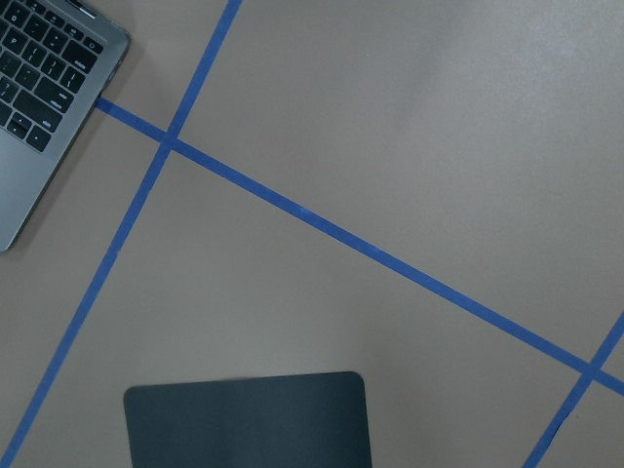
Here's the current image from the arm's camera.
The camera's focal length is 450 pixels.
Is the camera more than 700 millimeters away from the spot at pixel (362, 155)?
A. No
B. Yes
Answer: A
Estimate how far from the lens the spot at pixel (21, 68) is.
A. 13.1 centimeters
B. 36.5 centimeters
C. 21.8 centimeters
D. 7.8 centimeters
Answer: B
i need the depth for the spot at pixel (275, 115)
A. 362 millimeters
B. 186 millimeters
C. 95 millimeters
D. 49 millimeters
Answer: A
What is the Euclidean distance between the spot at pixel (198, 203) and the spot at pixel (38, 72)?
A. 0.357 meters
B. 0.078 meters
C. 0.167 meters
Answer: C
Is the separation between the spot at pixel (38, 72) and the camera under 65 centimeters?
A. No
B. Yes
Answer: B
